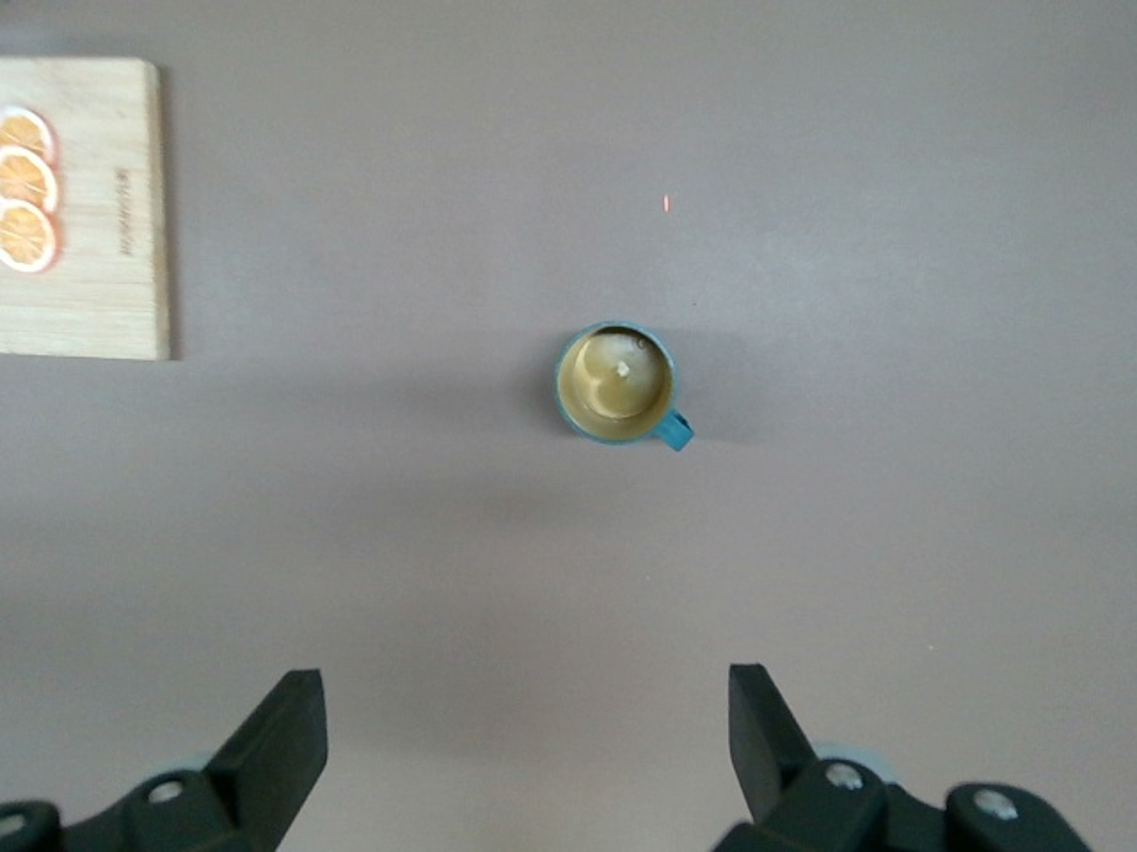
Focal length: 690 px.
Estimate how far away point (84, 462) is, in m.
0.611
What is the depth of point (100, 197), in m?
0.556
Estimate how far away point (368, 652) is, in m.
0.607
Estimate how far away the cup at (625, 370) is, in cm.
53.7
